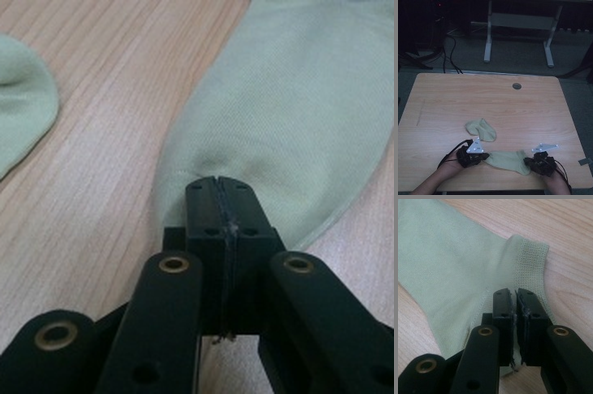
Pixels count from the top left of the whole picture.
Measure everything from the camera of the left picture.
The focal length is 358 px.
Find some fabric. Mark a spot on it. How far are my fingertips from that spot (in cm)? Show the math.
Where the fingertips would meet: pixel (212, 221), depth ≈ 11.4 cm
Fabric: pixel (294, 107), depth ≈ 13.8 cm
Forward = object depth − fingertip depth = 13.8 − 11.4 = 2.4 cm
Right of the fingertips ≈ 3.4 cm
Down from the fingertips ≈ -4.2 cm
Distance = √(forward² + right² + down²) = √(2.4² + 3.4² + (-4.2)²) = 5.9 cm
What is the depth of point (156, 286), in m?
0.064
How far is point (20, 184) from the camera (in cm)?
12.1
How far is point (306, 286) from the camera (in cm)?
6.4
